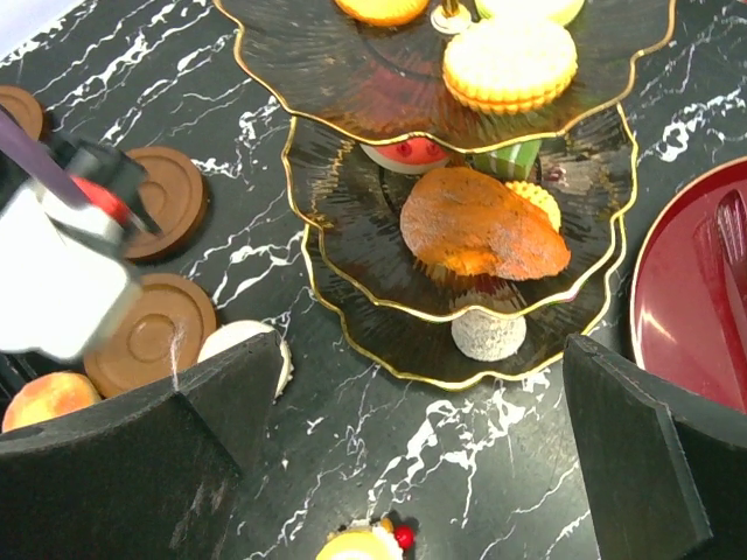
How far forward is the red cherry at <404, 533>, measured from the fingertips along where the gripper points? It's 0.4 inches.
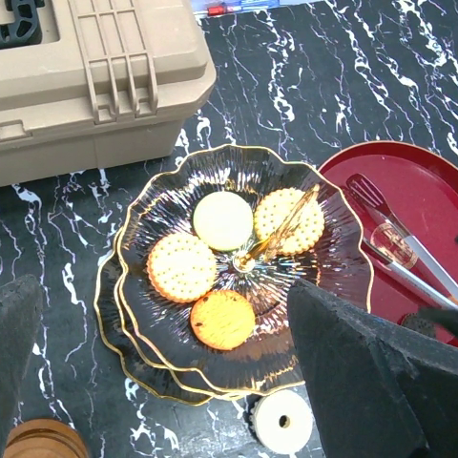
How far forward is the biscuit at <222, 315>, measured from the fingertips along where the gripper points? It's 2.1 inches.
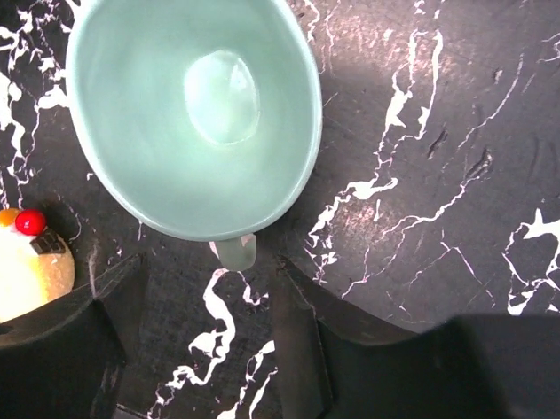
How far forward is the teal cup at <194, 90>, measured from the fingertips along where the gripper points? It's 2.8 inches.
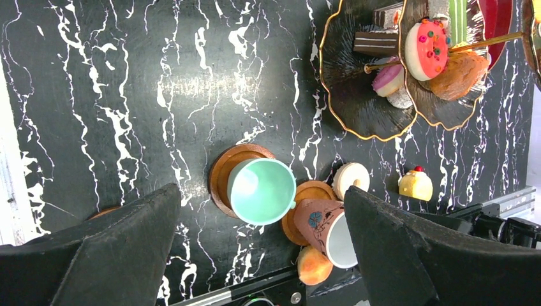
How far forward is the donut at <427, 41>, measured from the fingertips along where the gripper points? It's 8.7 inches.
